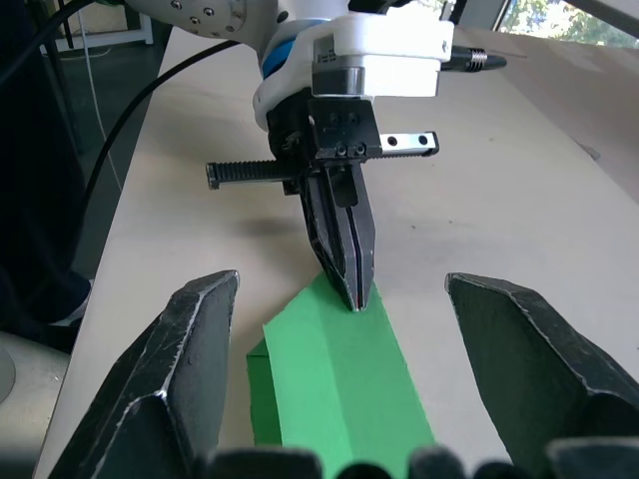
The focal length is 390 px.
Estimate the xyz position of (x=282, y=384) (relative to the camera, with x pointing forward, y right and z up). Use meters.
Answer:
(0.152, -0.015, -0.057)

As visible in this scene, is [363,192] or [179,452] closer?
[179,452]

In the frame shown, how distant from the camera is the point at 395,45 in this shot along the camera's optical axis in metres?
0.129

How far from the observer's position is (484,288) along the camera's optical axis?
0.084 m

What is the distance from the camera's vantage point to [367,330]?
180 millimetres

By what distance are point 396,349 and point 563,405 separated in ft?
0.387

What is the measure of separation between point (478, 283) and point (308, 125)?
10.8cm

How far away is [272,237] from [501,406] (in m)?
0.160

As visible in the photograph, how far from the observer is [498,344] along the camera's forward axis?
7.8cm

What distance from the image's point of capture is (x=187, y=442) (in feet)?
0.211

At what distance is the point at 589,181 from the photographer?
32.3 centimetres

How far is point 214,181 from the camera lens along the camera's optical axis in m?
0.178

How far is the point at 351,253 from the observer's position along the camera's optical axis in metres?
0.179

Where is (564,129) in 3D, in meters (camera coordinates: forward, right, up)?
(0.384, 0.241, 0.108)

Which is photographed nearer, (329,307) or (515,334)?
(515,334)

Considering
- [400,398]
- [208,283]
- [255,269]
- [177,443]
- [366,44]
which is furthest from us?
[255,269]

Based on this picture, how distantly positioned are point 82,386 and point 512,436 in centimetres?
15.0

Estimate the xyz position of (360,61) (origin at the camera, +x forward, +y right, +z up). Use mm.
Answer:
(131, 13, 59)

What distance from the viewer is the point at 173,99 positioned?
0.292m

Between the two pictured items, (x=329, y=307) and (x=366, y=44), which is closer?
(x=366, y=44)

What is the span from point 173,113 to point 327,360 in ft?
0.699

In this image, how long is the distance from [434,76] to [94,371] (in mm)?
175

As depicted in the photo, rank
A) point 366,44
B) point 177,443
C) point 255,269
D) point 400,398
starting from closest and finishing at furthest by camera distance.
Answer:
point 177,443
point 366,44
point 400,398
point 255,269
